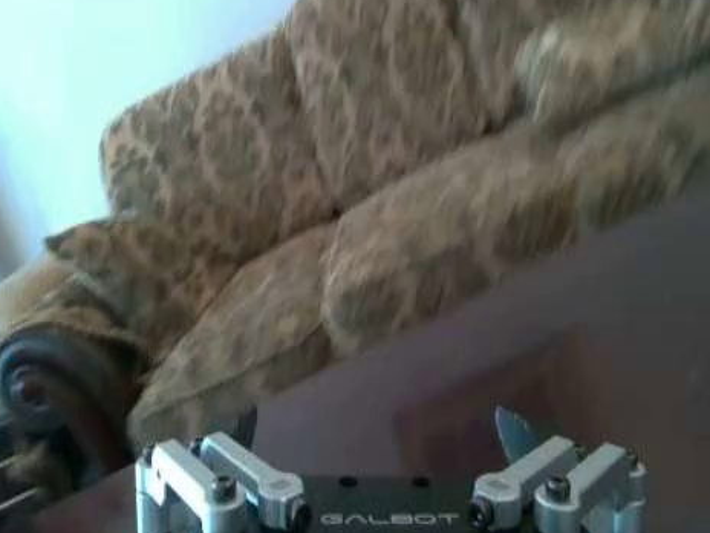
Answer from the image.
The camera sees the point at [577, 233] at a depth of 104 centimeters.
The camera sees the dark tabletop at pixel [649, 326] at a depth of 52 centimeters.
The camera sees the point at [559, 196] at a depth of 104 centimeters.
